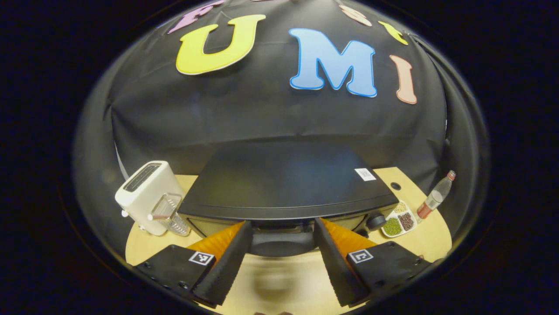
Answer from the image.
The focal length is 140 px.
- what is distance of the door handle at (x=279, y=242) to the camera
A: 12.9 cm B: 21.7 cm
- A
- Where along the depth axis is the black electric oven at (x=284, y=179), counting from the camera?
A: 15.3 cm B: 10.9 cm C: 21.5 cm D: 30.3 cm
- C
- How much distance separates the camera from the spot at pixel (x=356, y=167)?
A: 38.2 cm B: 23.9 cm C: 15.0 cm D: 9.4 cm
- B
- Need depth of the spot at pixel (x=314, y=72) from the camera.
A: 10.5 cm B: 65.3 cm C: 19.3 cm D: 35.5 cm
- D
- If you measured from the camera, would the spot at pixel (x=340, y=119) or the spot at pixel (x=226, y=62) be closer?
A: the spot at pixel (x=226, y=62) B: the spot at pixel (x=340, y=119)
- A
